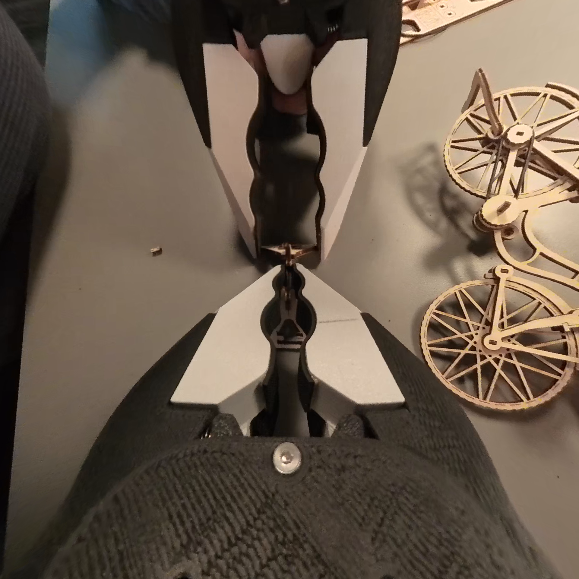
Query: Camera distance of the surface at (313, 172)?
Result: 7.0in
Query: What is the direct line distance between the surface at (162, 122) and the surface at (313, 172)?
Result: 5.3in
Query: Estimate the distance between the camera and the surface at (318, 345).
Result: 3.2in
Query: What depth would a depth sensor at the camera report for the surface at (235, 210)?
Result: 5.6in
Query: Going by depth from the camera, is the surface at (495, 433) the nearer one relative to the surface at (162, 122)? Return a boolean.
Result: True
